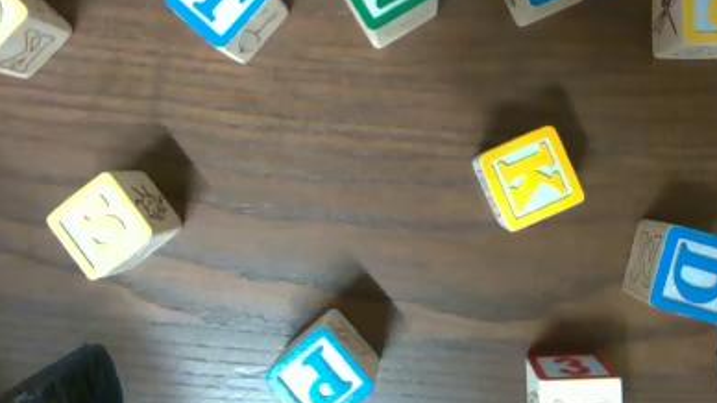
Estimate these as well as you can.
Prompt: If you covered the left half of this photo with your hand, would most of the yellow block at <525, 170> still be visible?
Response: yes

Prompt: If the image were mirrored left-to-right, which side would the yellow block at <525, 170> be on relative to the cube at <113, 220>, right or left?
Response: left

Prompt: Would shoving the cube at <113, 220> rightward bring it closer to the middle of the picture?
Response: yes

